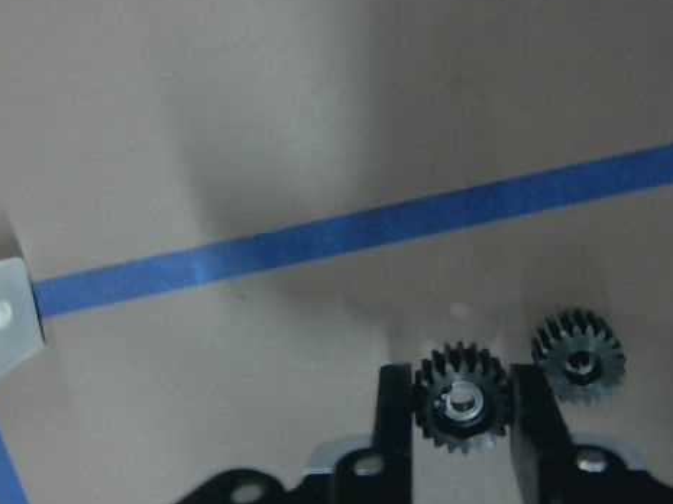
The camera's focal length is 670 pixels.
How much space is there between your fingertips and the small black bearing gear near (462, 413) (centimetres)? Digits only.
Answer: 1.5
